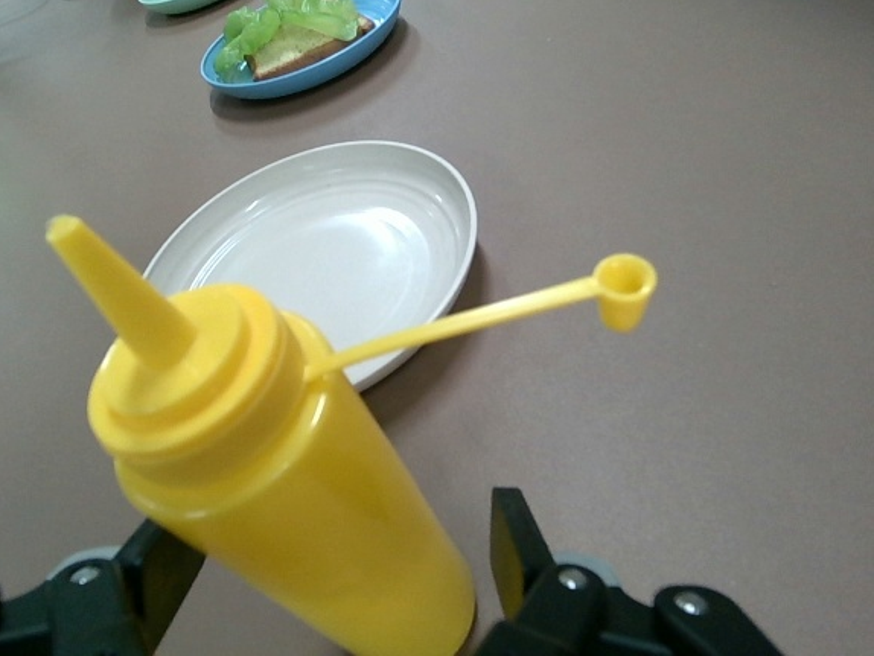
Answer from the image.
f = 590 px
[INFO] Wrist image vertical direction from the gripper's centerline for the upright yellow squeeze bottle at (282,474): up
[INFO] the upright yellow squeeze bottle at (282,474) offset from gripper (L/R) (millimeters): left: 8
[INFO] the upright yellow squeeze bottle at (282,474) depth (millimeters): 100
